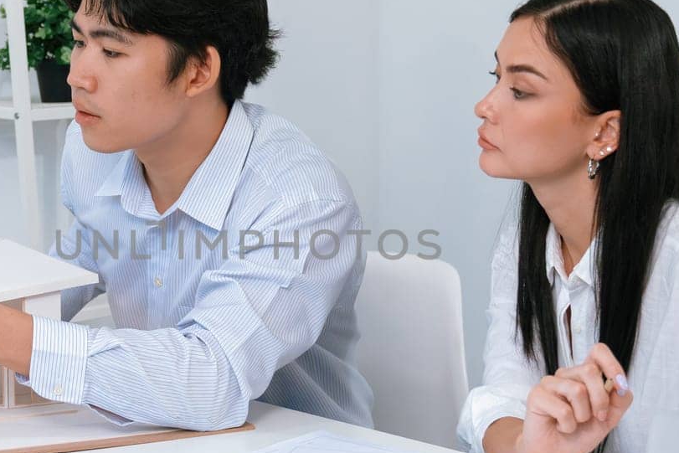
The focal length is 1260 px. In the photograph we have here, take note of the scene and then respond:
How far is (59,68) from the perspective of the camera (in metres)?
2.64

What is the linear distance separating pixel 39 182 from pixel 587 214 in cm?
158

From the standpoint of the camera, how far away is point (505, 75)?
5.40 feet

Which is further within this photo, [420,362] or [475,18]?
[475,18]

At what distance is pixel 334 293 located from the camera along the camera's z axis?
1.70 meters

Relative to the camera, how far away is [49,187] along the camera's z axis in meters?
2.87

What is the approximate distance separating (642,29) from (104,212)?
2.73ft

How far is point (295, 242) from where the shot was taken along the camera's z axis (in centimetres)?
167

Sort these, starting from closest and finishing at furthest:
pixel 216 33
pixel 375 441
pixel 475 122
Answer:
pixel 375 441 → pixel 216 33 → pixel 475 122

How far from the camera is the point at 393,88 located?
352cm

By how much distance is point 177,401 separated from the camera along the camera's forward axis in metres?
1.51

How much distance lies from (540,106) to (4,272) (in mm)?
716

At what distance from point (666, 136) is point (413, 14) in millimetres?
1942

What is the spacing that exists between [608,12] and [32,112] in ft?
4.50

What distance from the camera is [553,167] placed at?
160 cm

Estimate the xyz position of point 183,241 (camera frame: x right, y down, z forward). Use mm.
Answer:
(-227, 22, 1827)

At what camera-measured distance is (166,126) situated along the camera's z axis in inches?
69.9

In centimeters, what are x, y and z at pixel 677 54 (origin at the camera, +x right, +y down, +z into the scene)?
(41, -21, 157)

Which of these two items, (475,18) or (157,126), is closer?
(157,126)

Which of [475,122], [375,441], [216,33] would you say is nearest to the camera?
[375,441]

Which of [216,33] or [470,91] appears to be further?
[470,91]

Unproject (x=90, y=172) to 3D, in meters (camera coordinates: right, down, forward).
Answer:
(-0.39, -0.09, 1.98)

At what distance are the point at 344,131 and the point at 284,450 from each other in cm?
210
